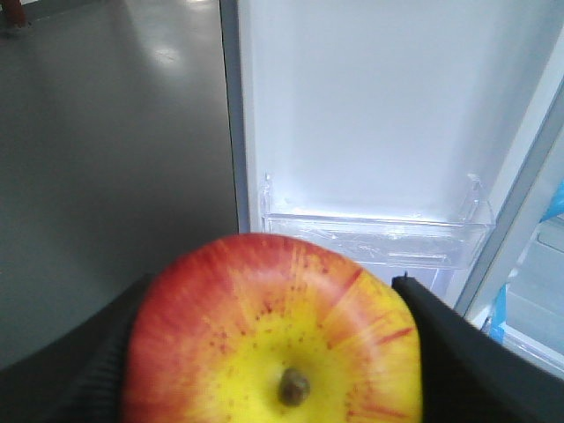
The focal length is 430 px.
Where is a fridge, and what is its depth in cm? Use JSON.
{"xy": [398, 143], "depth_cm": 53.2}
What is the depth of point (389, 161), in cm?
55.1
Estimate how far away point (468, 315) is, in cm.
77.2
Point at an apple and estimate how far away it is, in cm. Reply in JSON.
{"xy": [263, 328], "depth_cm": 8.7}
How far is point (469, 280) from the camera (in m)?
0.675
